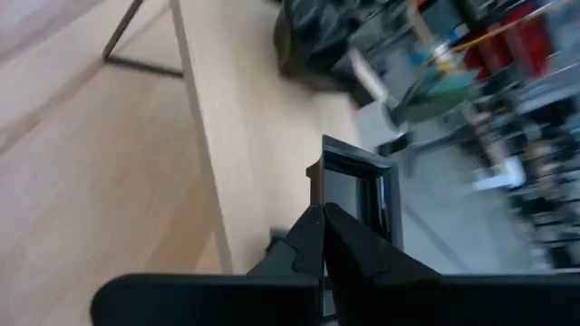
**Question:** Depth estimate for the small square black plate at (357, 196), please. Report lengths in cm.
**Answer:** 13.8 cm

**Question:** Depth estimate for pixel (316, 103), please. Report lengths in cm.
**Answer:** 29.7 cm

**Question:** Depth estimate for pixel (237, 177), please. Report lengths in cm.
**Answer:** 19.8 cm

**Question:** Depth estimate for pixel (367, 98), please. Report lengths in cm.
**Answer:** 66.1 cm

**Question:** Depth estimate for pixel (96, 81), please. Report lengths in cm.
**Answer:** 29.5 cm

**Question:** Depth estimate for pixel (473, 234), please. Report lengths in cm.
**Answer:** 329.6 cm

